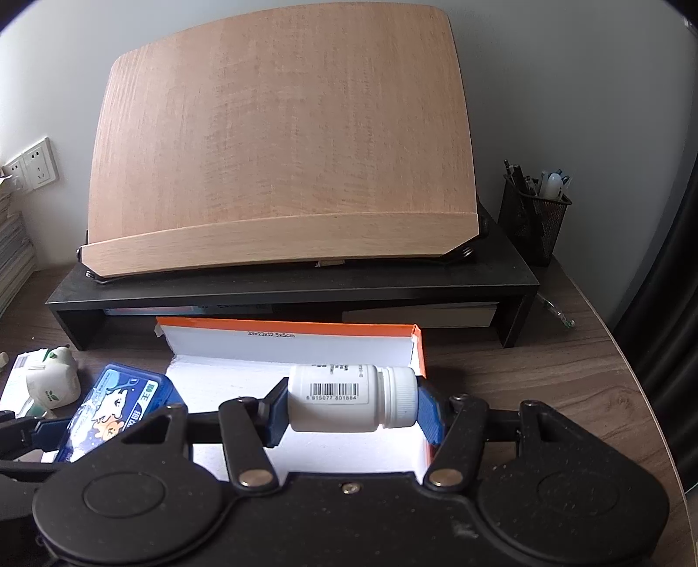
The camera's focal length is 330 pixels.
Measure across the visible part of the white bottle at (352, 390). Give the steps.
True size ≈ 2.7 cm
Endpoints: (352, 365), (352, 432)
Size in pixels = 432 − 365 = 67 px
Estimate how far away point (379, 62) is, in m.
0.235
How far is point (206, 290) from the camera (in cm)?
23.8
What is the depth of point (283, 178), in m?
0.252
